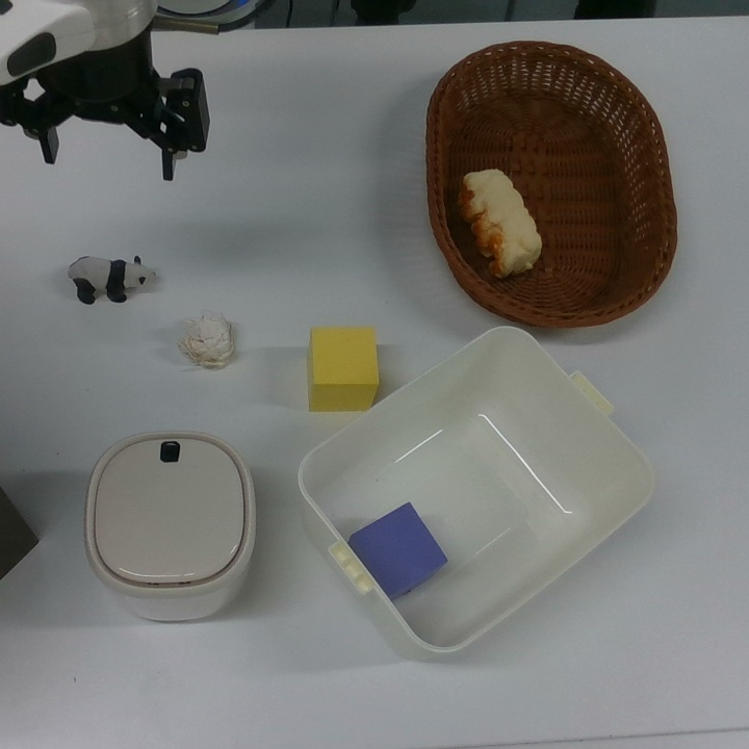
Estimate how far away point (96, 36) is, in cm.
55.0
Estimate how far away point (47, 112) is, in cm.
66.5
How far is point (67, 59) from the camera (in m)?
0.579
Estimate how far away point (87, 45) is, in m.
0.557
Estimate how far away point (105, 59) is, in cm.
57.9
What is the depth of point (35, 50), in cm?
53.8
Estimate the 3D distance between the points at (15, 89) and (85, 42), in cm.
12.1
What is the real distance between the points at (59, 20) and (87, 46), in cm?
3.1
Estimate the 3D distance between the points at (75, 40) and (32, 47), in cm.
2.6
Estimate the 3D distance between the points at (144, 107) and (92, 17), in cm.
11.9
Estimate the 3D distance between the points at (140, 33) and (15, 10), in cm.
8.6
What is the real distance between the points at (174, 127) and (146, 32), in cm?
10.0
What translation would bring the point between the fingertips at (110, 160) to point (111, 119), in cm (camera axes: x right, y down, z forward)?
1.2, -1.5, -6.6
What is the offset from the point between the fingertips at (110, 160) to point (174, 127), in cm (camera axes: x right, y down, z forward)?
5.4, -1.5, -4.3
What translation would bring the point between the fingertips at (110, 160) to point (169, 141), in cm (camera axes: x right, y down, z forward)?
5.1, -0.2, -5.0
